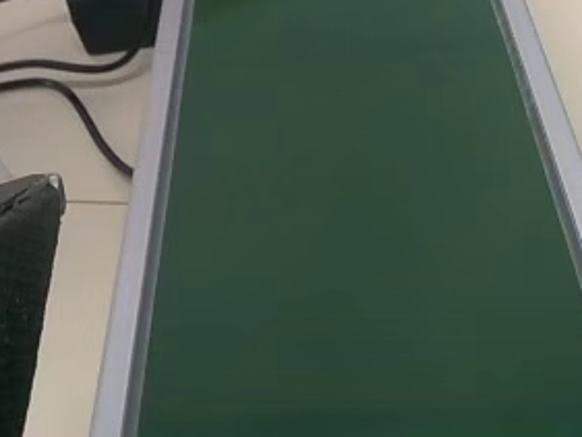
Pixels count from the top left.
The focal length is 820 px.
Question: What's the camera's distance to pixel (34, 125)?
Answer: 12.7 inches.

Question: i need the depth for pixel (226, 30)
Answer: 8.6 inches.

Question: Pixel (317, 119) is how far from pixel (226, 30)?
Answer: 1.7 inches.

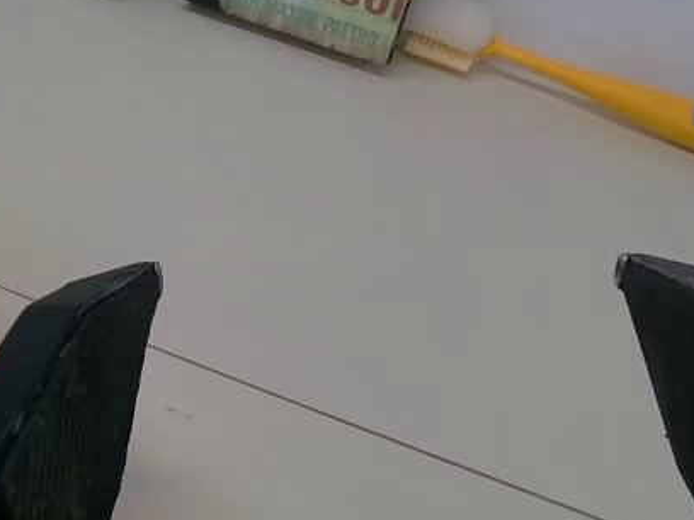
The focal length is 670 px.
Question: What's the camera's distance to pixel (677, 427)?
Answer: 3.5 inches.

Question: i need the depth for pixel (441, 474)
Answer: 10.0 inches.

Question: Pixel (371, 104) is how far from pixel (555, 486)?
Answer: 11.5 inches.

